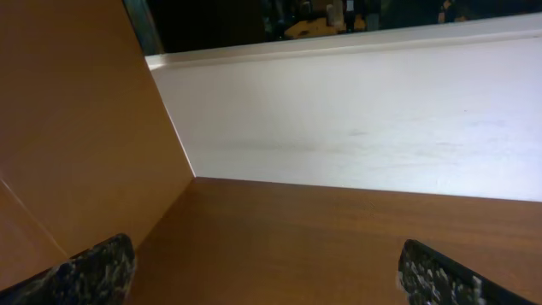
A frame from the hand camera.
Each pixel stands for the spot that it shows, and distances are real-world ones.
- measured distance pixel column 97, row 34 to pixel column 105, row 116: 173 mm
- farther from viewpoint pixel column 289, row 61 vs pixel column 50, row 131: pixel column 289, row 61
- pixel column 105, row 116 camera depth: 610 mm
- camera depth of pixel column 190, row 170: 899 mm
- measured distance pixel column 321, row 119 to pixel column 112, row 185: 509 mm
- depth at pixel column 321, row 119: 668 mm
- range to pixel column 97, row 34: 587 mm
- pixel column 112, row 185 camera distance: 629 mm
